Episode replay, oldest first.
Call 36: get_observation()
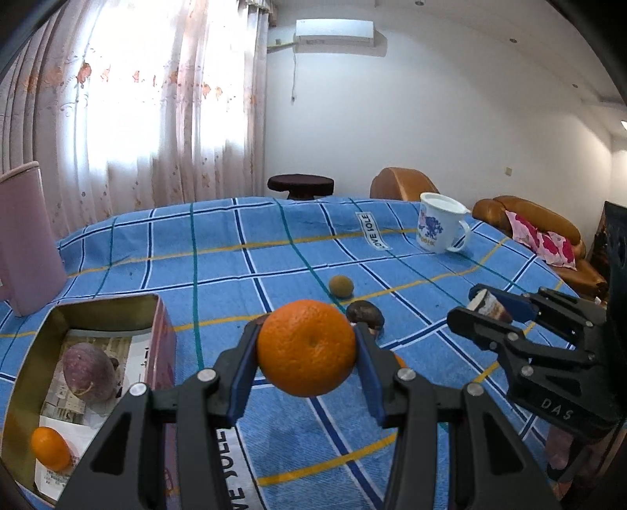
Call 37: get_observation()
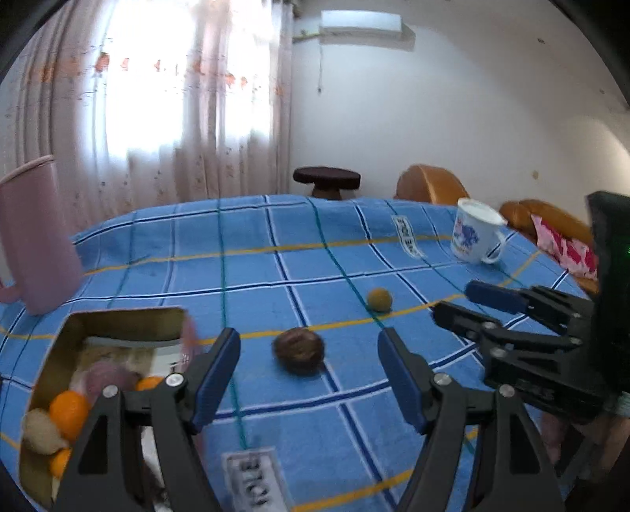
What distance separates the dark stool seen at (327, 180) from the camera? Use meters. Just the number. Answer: 1.917
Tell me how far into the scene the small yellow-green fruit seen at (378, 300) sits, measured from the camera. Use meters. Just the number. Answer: 0.253
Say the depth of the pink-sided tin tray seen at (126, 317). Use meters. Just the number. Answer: 0.171
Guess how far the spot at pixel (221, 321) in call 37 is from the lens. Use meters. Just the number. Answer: 0.230
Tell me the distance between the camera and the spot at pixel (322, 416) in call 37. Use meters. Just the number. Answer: 0.153
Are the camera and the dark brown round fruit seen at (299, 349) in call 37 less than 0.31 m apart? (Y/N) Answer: Y
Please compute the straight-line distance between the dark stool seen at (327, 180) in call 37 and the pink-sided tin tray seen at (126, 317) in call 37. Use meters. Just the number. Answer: 1.947
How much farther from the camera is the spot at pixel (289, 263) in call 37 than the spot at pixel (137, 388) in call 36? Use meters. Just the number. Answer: 0.267
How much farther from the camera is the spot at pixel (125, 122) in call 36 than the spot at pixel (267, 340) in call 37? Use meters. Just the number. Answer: 0.527
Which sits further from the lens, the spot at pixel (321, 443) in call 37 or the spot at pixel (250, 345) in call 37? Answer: spot at pixel (250, 345) in call 37
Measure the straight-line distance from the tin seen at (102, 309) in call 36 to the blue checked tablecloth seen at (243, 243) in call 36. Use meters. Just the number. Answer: 0.233
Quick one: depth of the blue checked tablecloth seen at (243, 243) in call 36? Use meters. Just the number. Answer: 0.363
